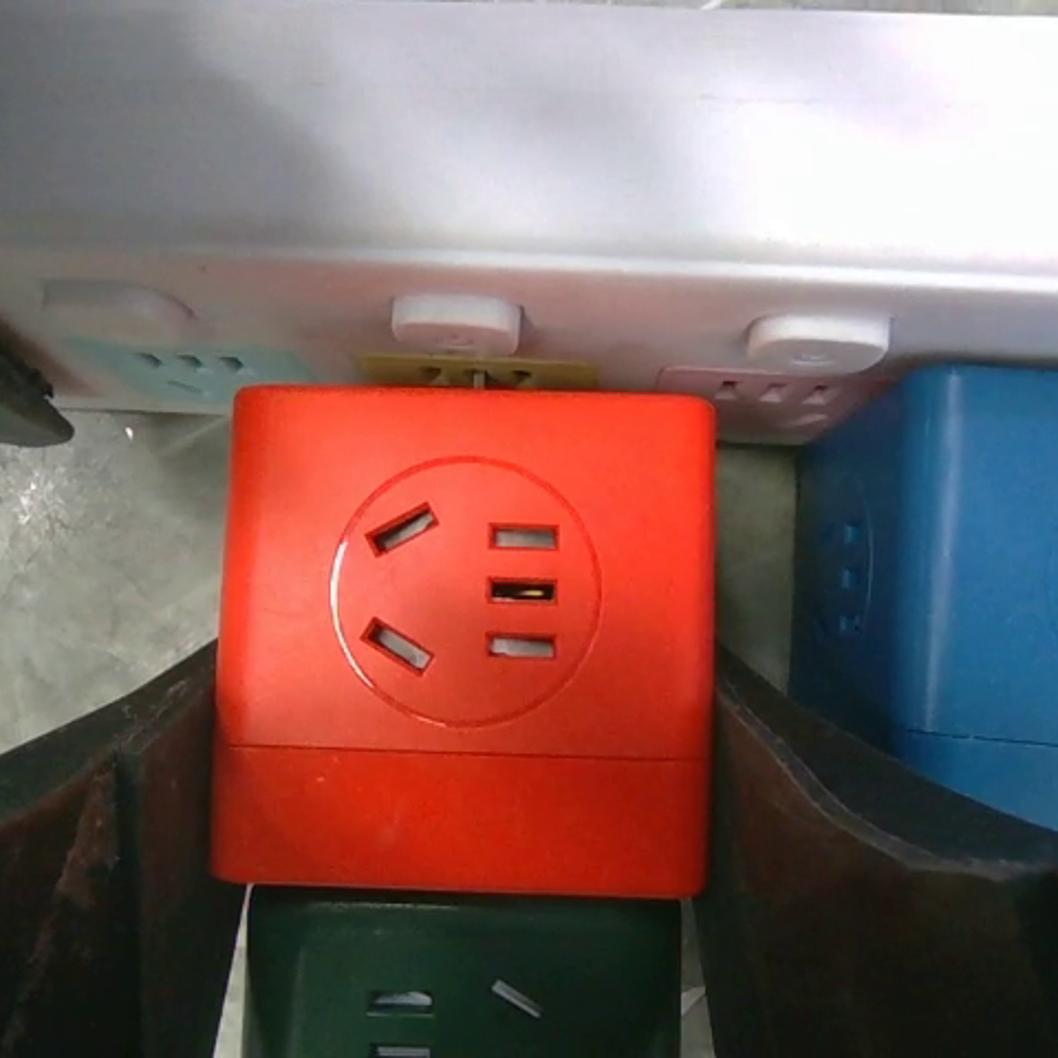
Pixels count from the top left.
**Question:** Would you mind estimating how wide the red adapter is?
A: 2.3 in
B: 4.6 in
**Answer:** A

